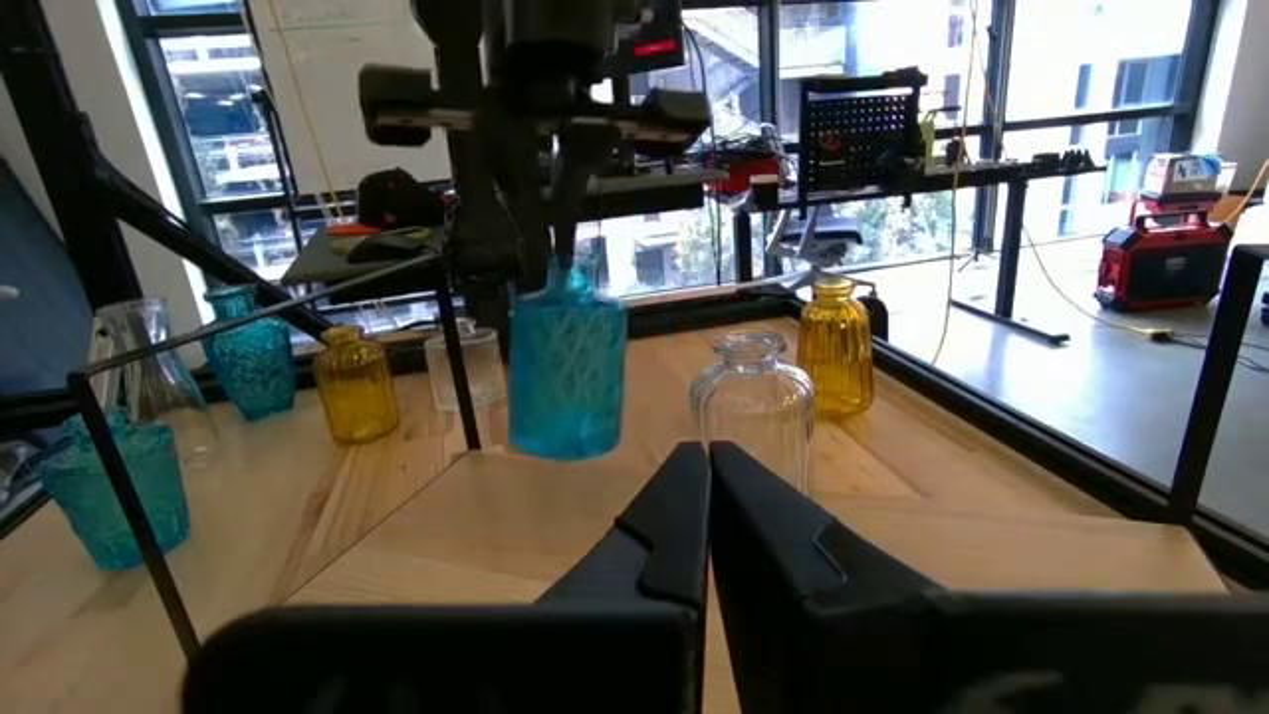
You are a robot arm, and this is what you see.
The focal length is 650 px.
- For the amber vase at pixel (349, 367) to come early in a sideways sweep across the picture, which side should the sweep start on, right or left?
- Left
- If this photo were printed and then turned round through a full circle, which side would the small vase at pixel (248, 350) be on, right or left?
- Left
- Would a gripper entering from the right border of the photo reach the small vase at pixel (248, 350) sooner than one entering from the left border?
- No
